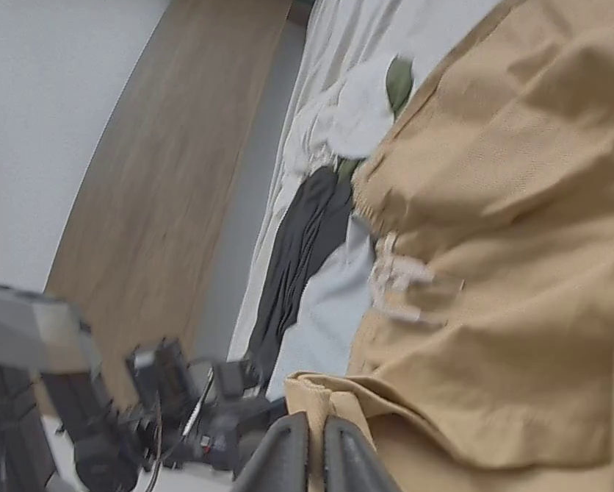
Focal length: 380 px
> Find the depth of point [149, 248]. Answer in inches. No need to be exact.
It's roughly 36 in from the lens.
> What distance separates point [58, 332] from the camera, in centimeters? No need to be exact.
Roughly 29 cm from the viewpoint.
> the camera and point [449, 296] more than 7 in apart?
yes
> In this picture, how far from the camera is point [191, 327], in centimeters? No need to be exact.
Point [191, 327] sits about 91 cm away.
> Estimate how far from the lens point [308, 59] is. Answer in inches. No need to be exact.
40 in or so.
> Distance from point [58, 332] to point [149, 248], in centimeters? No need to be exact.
About 66 cm apart.
